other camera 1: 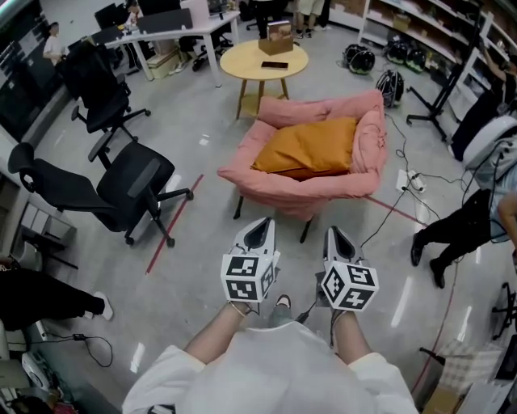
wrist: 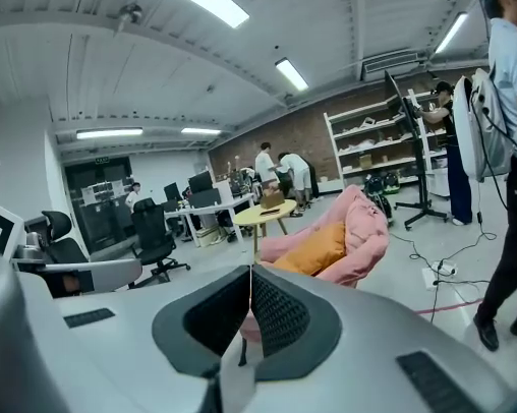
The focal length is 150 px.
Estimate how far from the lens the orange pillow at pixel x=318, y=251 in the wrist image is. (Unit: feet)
approx. 1.5 feet
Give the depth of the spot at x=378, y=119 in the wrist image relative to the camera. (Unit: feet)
approx. 8.9 feet
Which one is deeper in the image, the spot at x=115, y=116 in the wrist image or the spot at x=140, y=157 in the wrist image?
the spot at x=140, y=157 in the wrist image
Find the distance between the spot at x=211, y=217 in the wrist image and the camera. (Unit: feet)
approx. 9.3 feet
